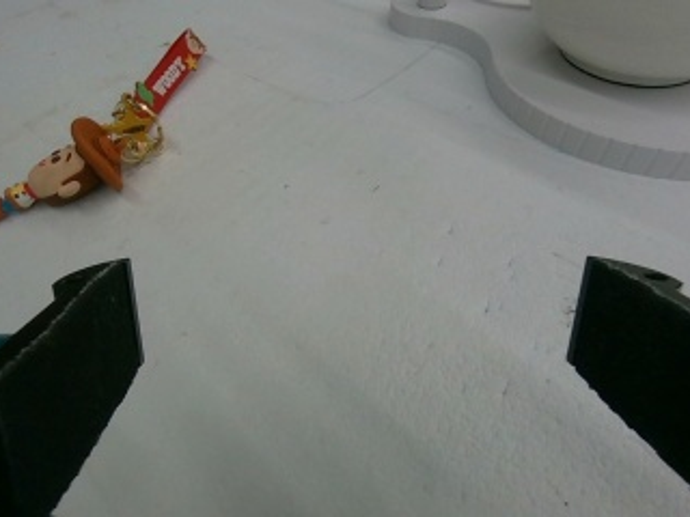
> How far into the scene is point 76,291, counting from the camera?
Around 2.8 inches
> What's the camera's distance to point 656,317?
Around 3.1 inches
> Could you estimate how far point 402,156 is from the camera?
Around 9.6 inches
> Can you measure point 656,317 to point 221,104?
Around 10.2 inches
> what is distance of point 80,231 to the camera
Around 8.4 inches
